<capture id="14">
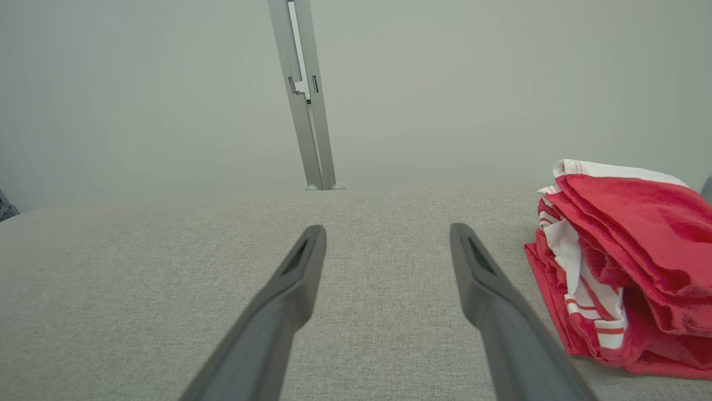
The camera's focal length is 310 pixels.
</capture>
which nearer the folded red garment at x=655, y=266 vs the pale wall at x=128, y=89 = folded red garment
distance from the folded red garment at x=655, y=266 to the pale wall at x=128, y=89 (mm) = 982
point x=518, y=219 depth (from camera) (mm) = 366
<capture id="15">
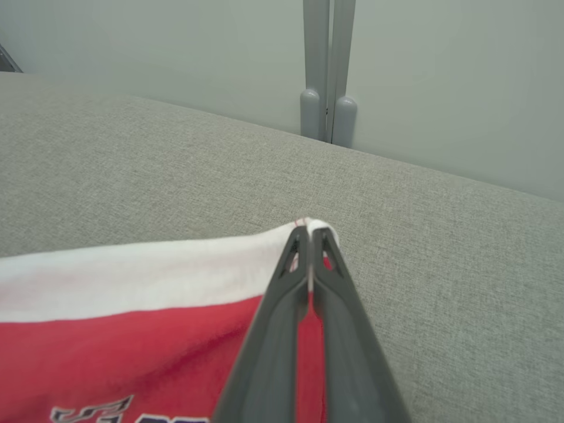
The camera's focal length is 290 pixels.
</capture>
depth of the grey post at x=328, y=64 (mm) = 476
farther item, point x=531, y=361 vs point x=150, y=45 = point x=150, y=45
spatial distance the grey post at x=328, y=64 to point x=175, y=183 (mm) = 360
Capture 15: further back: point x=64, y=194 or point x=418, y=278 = point x=64, y=194
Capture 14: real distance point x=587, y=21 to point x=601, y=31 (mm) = 38
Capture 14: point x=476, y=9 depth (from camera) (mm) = 595
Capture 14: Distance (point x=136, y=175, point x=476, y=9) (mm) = 926
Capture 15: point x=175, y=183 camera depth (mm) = 243
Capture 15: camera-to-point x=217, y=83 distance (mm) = 613
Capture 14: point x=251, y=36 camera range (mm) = 675
